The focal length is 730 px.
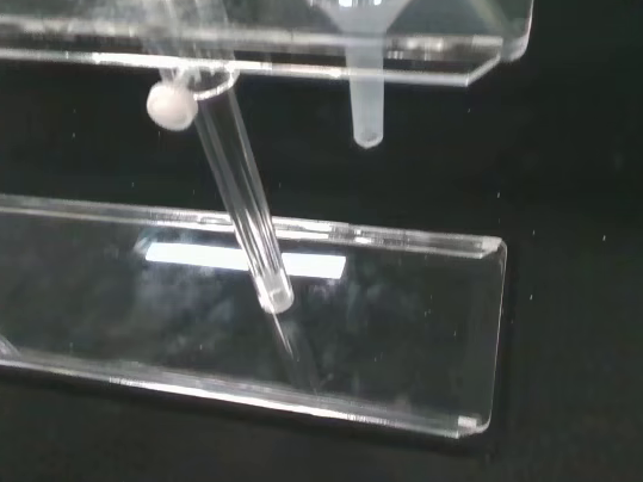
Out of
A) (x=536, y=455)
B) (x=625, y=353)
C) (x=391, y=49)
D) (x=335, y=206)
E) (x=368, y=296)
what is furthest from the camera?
(x=335, y=206)

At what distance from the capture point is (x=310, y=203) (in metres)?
0.38

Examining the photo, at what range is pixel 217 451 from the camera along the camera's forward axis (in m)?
0.30

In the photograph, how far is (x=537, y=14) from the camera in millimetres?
451

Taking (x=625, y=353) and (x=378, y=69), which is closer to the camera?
(x=378, y=69)

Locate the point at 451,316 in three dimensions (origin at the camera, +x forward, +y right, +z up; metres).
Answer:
(0.320, 0.057, -0.033)

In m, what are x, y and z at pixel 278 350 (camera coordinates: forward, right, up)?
(0.321, -0.019, -0.048)

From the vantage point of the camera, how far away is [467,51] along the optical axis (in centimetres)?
15.7

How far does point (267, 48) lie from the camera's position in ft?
0.56

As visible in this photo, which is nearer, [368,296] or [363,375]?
[363,375]

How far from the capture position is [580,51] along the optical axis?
1.390 ft

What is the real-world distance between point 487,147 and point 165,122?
22.2cm

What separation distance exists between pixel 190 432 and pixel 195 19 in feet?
0.61

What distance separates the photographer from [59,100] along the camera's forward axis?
0.47m

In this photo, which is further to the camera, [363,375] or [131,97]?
[131,97]

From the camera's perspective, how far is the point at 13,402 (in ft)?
1.07

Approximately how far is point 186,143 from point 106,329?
0.13m

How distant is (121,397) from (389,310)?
0.12 metres

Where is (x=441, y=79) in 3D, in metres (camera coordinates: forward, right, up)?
(0.163, 0.027, 0.036)

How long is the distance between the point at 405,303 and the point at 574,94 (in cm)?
16.6

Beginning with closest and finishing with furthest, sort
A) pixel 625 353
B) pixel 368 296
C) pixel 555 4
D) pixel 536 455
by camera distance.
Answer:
pixel 536 455 < pixel 625 353 < pixel 368 296 < pixel 555 4

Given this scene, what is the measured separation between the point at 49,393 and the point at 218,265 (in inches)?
3.74

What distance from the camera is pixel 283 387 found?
1.017 feet
